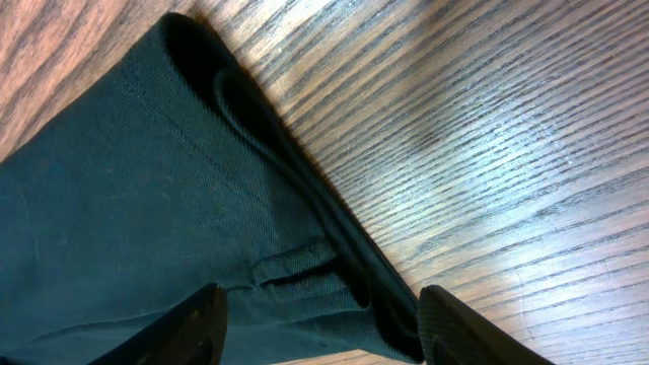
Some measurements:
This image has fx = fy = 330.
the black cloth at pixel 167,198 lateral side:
left
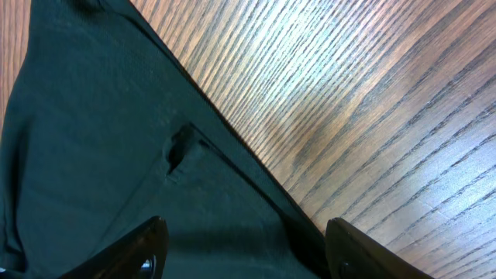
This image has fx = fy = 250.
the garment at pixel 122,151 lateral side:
left
